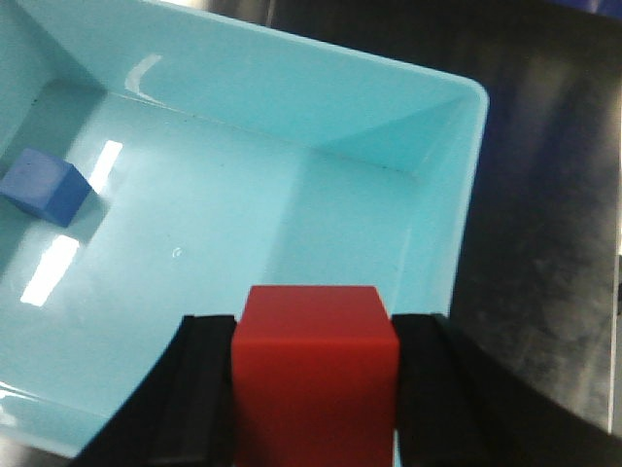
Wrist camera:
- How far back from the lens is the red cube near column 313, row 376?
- about 9.6 cm
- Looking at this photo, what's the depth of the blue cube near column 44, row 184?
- about 30.2 cm
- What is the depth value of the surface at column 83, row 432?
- about 26.1 cm
